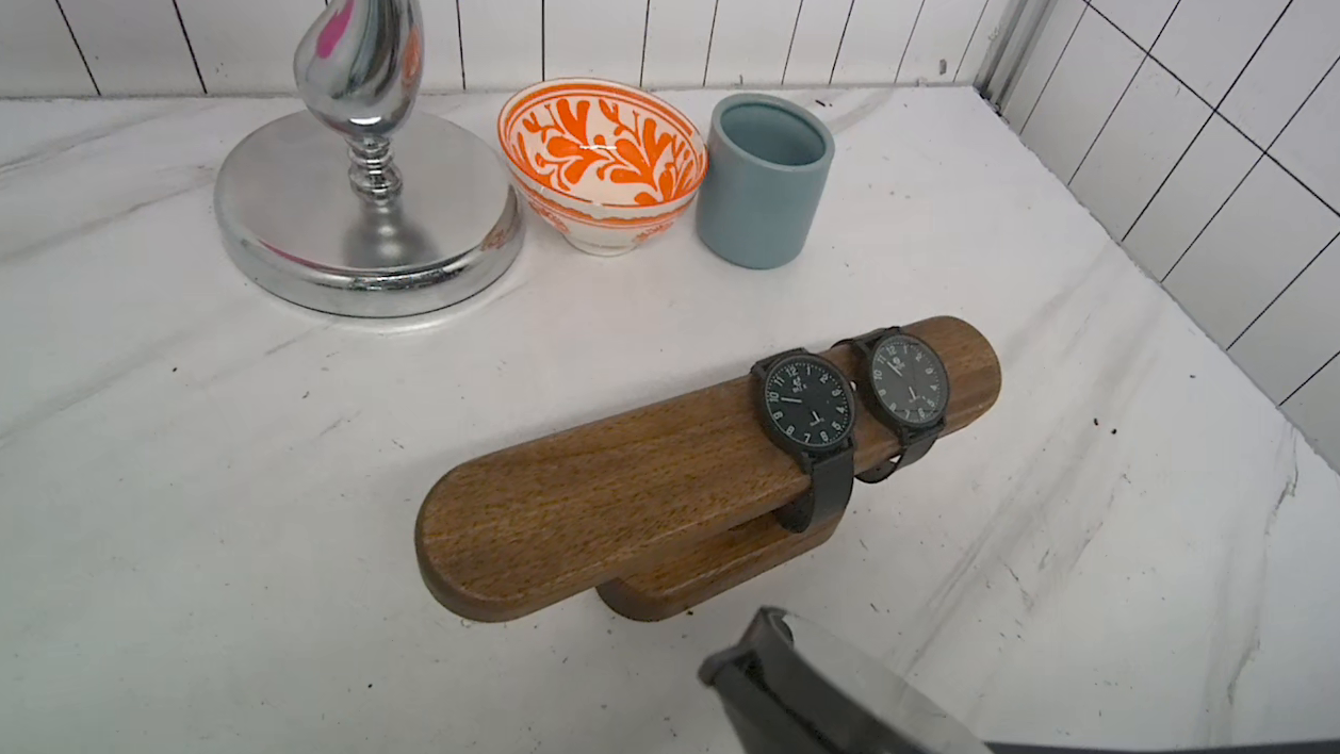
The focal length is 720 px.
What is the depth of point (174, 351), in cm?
31.8
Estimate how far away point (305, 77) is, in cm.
32.5
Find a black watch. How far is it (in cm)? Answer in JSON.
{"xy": [803, 386], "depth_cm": 27.8}
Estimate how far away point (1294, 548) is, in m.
0.435
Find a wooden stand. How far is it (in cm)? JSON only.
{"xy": [625, 505], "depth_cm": 24.3}
